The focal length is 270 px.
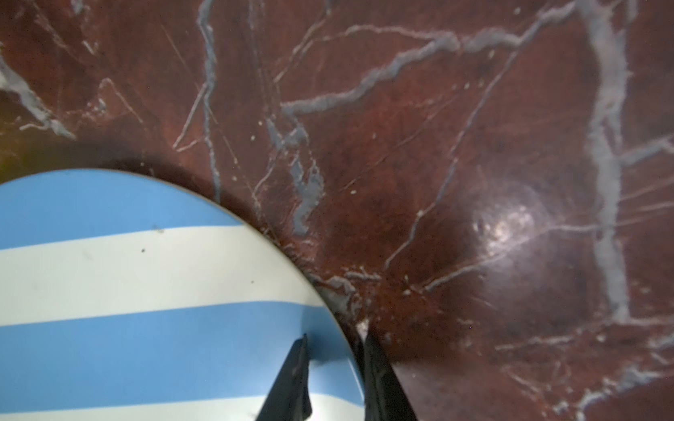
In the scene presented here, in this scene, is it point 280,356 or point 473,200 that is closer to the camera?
point 473,200

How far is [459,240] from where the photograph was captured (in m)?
0.08

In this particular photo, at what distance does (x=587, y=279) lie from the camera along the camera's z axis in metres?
0.08

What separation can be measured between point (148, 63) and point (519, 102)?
0.359ft

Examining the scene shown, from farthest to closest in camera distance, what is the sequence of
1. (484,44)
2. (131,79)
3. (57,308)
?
1. (57,308)
2. (131,79)
3. (484,44)

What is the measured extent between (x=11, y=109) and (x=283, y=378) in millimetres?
141

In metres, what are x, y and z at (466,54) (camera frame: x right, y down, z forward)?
(0.032, -0.036, 0.066)

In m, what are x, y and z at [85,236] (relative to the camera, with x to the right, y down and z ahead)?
(-0.094, 0.009, 0.100)

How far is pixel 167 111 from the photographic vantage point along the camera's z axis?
0.291ft

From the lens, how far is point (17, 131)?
0.347 feet

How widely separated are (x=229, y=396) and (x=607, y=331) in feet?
0.41

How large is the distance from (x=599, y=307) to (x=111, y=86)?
16.4cm

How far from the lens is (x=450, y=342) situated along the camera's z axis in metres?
0.09

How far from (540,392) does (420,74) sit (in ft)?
0.32

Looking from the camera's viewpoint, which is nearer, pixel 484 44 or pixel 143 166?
pixel 484 44

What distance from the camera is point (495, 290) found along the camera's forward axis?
8.2 cm

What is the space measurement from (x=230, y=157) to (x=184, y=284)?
4.8cm

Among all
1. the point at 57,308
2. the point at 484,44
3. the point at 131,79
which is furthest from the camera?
the point at 57,308

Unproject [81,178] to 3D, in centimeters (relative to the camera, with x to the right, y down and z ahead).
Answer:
(-9.1, -1.1, 9.5)

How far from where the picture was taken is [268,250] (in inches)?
3.67

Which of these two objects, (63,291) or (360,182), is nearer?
(360,182)

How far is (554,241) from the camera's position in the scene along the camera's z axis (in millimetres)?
75

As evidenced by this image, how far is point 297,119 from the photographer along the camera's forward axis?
80 millimetres
